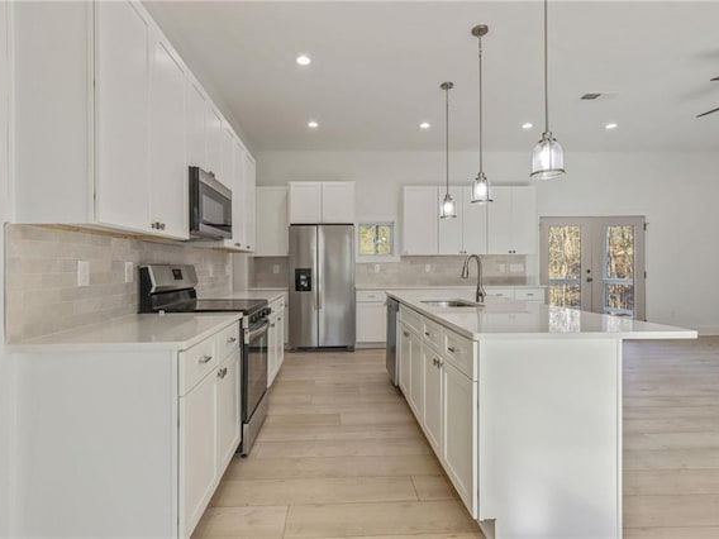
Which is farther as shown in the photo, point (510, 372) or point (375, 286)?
point (375, 286)

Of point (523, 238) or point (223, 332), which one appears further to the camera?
point (523, 238)

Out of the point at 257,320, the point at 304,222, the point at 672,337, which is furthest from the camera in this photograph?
the point at 304,222

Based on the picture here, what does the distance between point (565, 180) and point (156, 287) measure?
611 centimetres

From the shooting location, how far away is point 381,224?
5.85 m

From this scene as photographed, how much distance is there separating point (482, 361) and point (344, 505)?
101 centimetres

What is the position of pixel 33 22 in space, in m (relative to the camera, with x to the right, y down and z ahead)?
(-1.18, -0.90, 1.32)

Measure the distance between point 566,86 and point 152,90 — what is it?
3769 millimetres

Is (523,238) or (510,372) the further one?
(523,238)

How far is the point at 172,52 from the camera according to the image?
6.66 ft

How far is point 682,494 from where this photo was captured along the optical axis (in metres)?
2.01

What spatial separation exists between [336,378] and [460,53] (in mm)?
3185

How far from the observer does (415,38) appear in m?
2.88

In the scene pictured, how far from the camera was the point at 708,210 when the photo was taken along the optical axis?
246 inches

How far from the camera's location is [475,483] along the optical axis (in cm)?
159

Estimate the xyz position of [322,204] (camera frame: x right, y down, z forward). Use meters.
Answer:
(-0.52, -0.90, 5.16)

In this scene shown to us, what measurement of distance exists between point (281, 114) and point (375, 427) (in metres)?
3.45

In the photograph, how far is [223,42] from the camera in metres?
2.87

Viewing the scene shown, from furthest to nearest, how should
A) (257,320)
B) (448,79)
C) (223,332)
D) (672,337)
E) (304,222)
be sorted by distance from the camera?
(304,222) → (448,79) → (257,320) → (223,332) → (672,337)

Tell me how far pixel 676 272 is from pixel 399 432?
240 inches

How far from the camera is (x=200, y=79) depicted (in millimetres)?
3286

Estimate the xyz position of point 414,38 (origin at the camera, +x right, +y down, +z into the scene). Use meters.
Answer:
(0.41, -1.75, 2.88)

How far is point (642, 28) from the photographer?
9.44 ft
